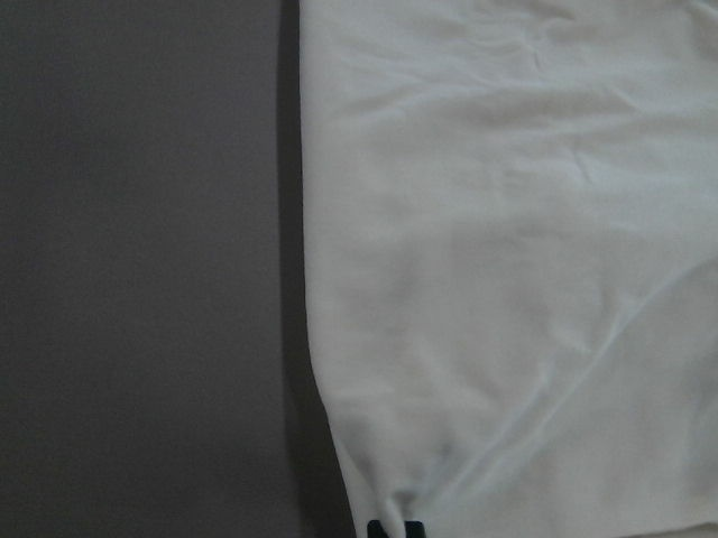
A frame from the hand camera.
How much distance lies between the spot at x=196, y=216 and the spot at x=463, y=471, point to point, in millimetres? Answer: About 116 mm, straight-line.
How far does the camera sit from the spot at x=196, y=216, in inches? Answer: The depth is 6.7 in.
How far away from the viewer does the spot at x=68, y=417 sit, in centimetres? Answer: It's about 15.1 cm away.
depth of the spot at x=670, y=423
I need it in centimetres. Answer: It's about 17.9 cm away.
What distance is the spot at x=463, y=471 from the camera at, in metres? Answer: I'd estimate 0.156 m.
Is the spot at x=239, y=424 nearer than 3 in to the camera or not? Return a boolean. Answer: False
